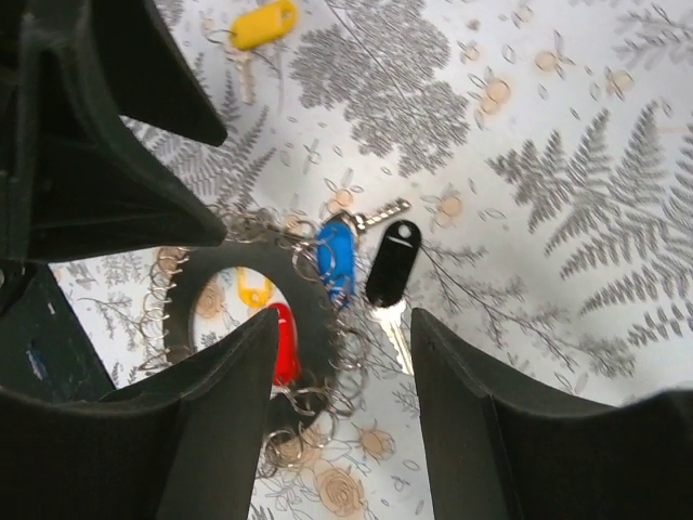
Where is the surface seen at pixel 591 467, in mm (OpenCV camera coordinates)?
(26, 21, 44)

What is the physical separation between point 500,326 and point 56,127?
0.192 meters

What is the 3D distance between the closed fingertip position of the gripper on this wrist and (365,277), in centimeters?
8.7

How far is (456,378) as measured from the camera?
86 mm

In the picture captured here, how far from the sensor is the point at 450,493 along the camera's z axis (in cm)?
9.0

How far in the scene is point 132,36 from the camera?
181 millimetres

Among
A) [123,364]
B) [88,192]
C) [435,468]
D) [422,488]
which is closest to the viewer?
[435,468]

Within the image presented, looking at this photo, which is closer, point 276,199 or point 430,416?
point 430,416

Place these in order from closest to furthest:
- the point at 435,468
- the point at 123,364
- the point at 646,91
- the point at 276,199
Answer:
1. the point at 435,468
2. the point at 646,91
3. the point at 276,199
4. the point at 123,364

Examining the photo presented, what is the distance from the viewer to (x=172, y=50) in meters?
0.191

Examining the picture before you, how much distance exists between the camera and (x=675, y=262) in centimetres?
17.6

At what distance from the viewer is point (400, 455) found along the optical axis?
8.91 inches

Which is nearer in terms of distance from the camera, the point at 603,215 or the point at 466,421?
the point at 466,421

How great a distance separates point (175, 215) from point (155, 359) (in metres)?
0.171

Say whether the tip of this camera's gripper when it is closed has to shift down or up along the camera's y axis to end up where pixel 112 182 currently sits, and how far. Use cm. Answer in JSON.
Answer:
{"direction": "up", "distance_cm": 4.8}

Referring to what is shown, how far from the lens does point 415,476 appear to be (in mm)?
223

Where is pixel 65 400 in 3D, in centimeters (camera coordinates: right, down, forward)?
(-23.5, 11.3, 35.1)

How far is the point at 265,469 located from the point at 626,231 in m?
0.237

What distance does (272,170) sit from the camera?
263mm

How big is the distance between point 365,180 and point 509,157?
0.076 meters

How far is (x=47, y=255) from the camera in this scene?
0.521 feet

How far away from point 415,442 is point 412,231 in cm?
11.1

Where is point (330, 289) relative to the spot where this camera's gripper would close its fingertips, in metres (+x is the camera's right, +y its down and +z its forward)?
(-0.008, -0.005, 0.092)

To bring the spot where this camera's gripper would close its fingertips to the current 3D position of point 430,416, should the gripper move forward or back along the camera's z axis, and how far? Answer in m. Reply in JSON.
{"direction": "back", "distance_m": 0.037}

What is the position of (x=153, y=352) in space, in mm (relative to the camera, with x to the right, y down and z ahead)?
(-140, 63, 306)

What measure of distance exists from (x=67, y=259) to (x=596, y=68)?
23.9cm

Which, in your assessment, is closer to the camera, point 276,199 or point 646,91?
point 646,91
